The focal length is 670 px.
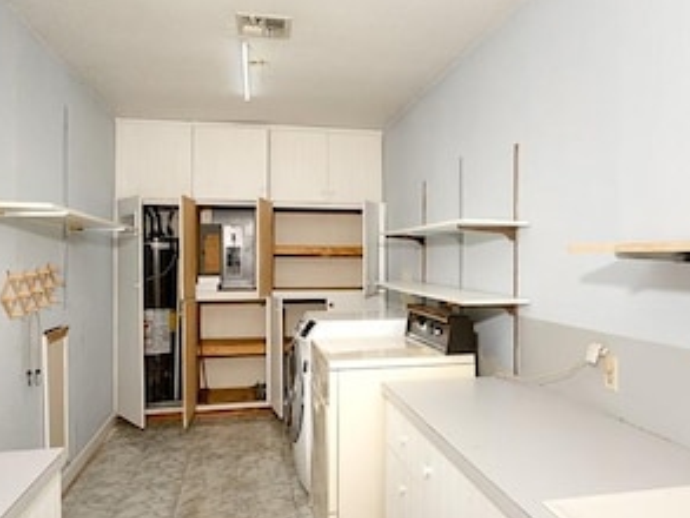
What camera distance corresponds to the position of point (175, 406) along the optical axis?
579 centimetres

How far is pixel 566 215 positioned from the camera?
8.03ft

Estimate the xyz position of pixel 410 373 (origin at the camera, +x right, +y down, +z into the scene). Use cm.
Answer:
(31, 51, 294)

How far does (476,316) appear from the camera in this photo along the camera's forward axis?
11.2 feet

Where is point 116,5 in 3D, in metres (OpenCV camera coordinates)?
(-1.00, -1.15, 3.25)

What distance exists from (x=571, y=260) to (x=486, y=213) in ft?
3.27

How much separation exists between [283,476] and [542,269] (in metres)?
2.41

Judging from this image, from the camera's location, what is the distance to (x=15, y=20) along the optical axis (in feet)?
11.1

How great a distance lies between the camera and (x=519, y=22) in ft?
9.65

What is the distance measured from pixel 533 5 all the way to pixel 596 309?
1.40 m

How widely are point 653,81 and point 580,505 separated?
1252mm

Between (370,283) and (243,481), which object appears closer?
(243,481)

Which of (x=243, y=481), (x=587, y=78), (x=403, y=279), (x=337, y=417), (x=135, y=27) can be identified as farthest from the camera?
(x=403, y=279)

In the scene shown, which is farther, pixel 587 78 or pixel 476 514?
pixel 587 78

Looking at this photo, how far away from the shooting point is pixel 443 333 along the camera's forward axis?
10.1 feet

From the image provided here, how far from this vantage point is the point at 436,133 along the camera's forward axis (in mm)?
4238

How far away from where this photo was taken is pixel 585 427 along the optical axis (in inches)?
79.5

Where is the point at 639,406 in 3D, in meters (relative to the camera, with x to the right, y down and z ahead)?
(0.92, 0.46, 1.95)

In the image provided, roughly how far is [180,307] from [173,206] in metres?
0.90

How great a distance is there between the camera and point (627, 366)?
202cm

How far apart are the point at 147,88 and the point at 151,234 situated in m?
1.37

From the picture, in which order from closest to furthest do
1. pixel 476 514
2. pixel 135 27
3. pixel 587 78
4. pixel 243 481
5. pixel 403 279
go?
pixel 476 514 < pixel 587 78 < pixel 135 27 < pixel 243 481 < pixel 403 279

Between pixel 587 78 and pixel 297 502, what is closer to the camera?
pixel 587 78
